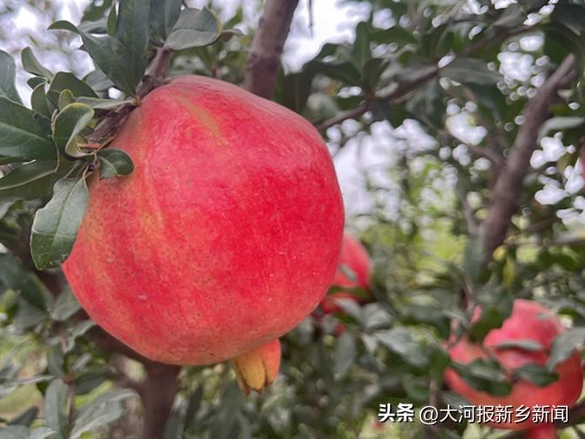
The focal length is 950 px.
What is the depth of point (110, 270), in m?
0.319
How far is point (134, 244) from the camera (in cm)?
31.3
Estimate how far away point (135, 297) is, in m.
0.317
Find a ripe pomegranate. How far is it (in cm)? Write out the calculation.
Position in the image: (210, 226)
Edges: (151, 356), (267, 102)
Size in pixels = √((267 − 151)² + (356 − 102)²) = 279 px
Real size ≈ 9.3 cm
Distance = focal length × real size ÷ size in pixels = 950 × 9.3 ÷ 279 = 31.7 cm
